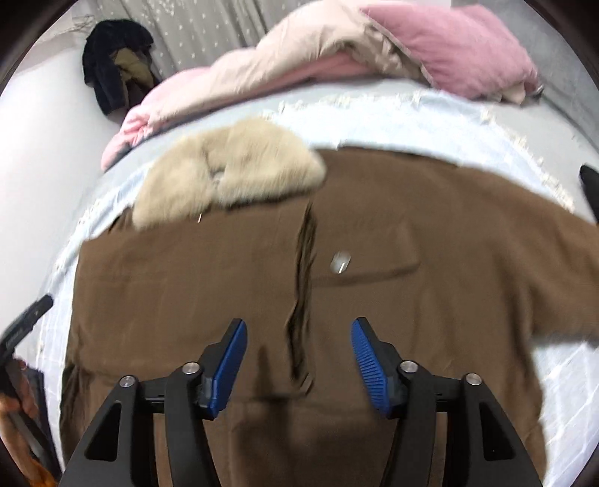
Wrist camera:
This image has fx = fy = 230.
### Now determine: the cream fur collar at [228, 169] or the pale blue sheet at [431, 124], which is farther from the camera? Use a full sentence.
Comparing the cream fur collar at [228, 169] with the pale blue sheet at [431, 124], the object at greater depth is the pale blue sheet.

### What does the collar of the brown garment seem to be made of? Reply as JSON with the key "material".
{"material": "fluffy fur or fleece"}

### If I drew a straight line from point [386, 366] to the cream fur collar at [228, 169], how long would it be? Use a full sentence.
The segment joining point [386, 366] and the cream fur collar at [228, 169] has a length of 262 millimetres.

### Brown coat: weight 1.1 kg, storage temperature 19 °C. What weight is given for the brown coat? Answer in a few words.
1.1 kg

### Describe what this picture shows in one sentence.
A brown coat with a fluffy cream collar is spread out on a bed, with a black gripper with blue pads in front of it and pink bedding behind.

### Tell me the distance from the viewpoint to the large brown coat at [374, 240]. Use a full sentence.
From the lens, the large brown coat at [374, 240] is about 183 millimetres away.

### Judge whether point [318, 328] lies more than 300 millimetres away from the camera. Reply YES or NO.
NO

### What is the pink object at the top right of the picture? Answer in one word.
Pillow

